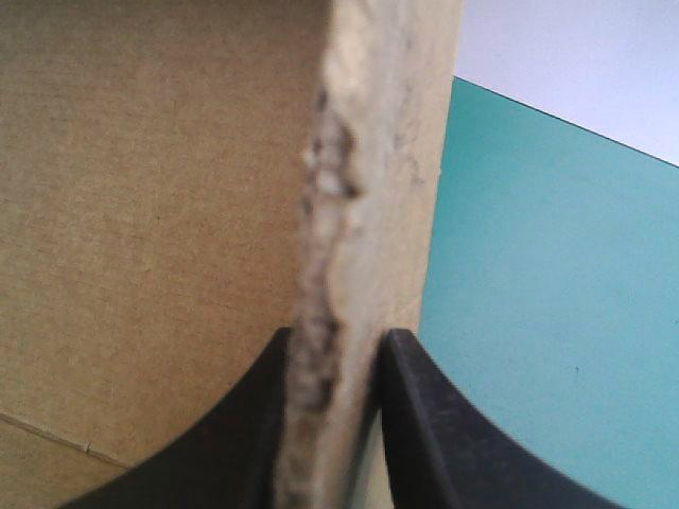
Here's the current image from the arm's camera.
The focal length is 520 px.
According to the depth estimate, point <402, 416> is 94 mm from the camera.
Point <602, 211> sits 451 mm from the camera.
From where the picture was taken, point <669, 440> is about 366 mm away.
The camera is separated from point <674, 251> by 427 mm.
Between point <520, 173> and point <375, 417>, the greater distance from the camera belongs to point <520, 173>.
